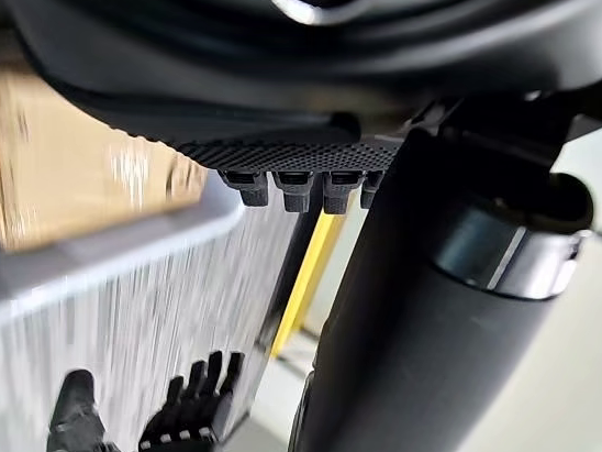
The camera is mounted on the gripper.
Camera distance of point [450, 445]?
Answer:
Looks like 6.6 cm.
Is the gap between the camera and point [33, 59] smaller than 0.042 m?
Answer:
no
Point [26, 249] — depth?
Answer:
Close to 34.4 cm.
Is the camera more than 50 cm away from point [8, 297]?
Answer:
no
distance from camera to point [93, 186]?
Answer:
38.9 cm.
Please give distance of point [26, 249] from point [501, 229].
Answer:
approx 42.3 cm
